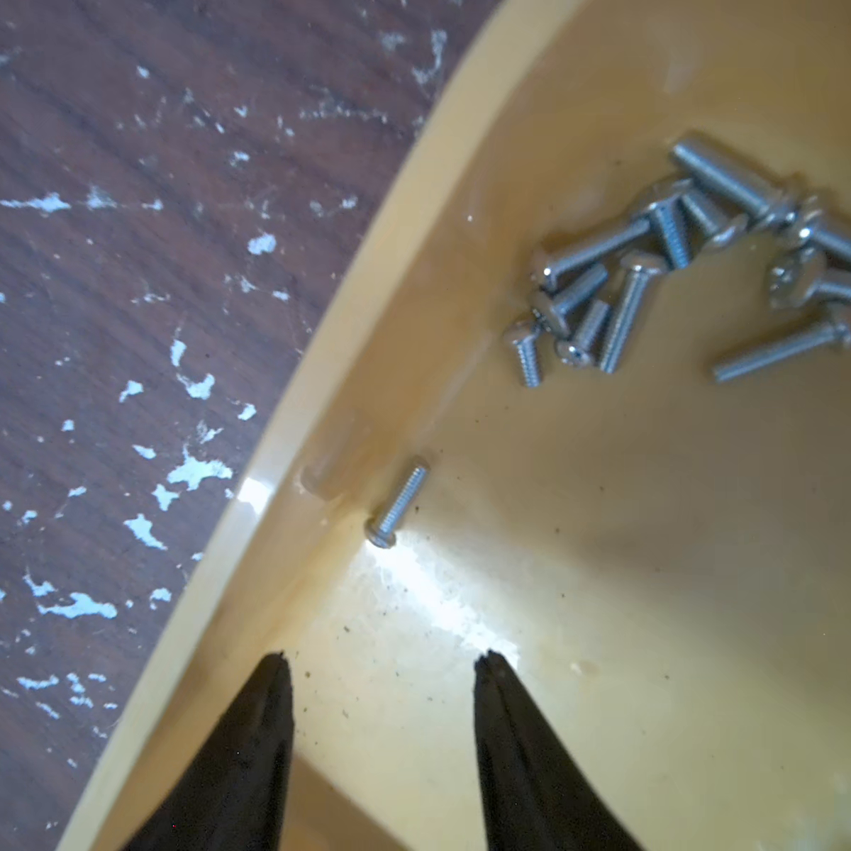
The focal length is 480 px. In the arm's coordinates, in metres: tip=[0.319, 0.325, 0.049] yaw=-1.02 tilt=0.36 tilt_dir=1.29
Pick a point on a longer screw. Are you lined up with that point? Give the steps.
Longer screw: at (646, 267)
Going straight down, the gripper lands at: (410, 586)
Offset right in the image ≈ 0.048 m
Offset up in the image ≈ 0.077 m
Image right, in the arm's axes = (cos(yaw), sin(yaw)) = (cos(-1.02), sin(-1.02)) = (0.523, -0.852)
Image up, in the arm's axes = (-sin(yaw), cos(yaw)) = (0.852, 0.523)
Move = offset right * image right + offset up * image up = 0.048 * (0.523, -0.852) + 0.077 * (0.852, 0.523) = (0.091, -0.001) m
Target = tip + move = (0.319, 0.325) + (0.091, -0.001) = (0.410, 0.324) m
Distance to move = sqrt(0.091^2 + (-0.001)^2) = 0.091 m
Lined up (within 0.02 m)? 0.091 >= 0.02, so no
